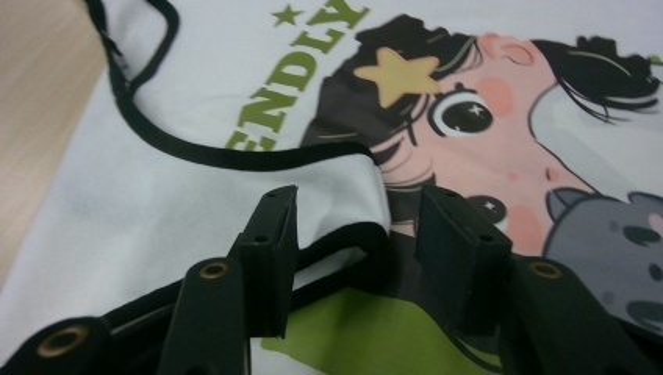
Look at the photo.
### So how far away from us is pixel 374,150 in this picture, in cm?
Approx. 14.2 cm

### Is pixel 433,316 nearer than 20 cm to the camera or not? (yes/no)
Yes

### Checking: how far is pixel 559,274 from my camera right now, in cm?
Approx. 6.4 cm

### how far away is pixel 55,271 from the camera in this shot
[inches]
Approx. 4.9 in

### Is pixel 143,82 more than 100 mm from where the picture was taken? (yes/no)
Yes

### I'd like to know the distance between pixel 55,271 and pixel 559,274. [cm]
Approx. 15.7 cm

